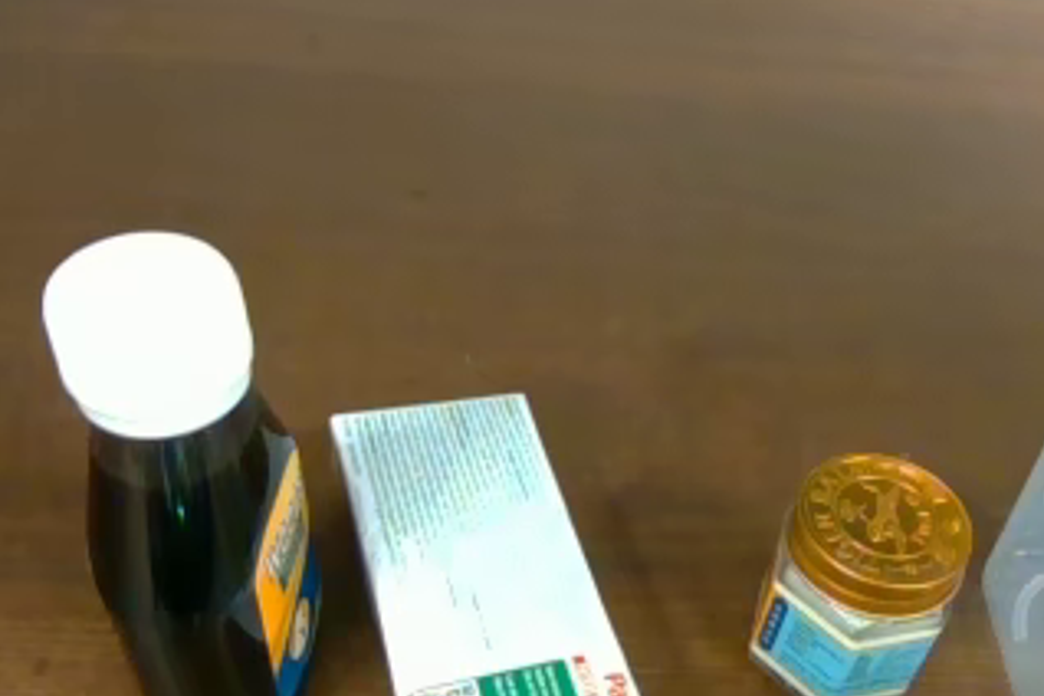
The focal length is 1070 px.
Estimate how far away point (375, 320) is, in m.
0.34
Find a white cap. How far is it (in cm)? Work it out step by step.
Location: (152, 333)
Edge pixels: (121, 238), (179, 433)
Size in the image = √((179 − 121)² + (433 − 238)²) = 203 px
True size ≈ 3.4 cm
Distance from the camera = focal length × true size / size in the image = 1070 × 3.4 / 203 = 17.9 cm
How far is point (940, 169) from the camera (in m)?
0.44
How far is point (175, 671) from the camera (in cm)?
21.0
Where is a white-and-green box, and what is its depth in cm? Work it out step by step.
Location: (503, 654)
Edge pixels: (388, 664), (606, 617)
Size in the image = √((606 − 388)² + (664 − 617)²) = 223 px
True size ≈ 4.7 cm
Distance from the camera = focal length × true size / size in the image = 1070 × 4.7 / 223 = 22.6 cm
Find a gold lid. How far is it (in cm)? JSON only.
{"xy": [865, 579], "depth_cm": 22.5}
